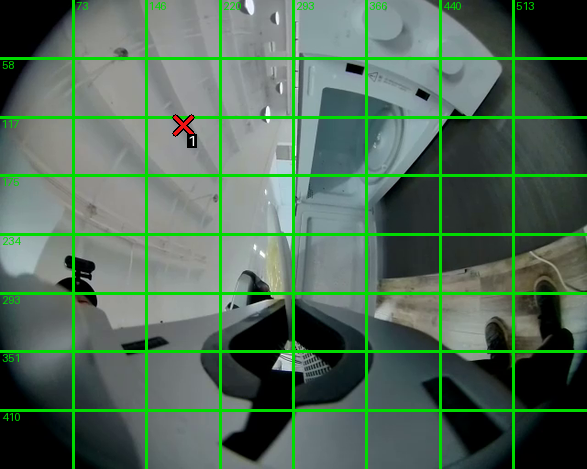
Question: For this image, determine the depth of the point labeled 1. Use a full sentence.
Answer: The point labeled 1 is at a depth of 7.9 ft.

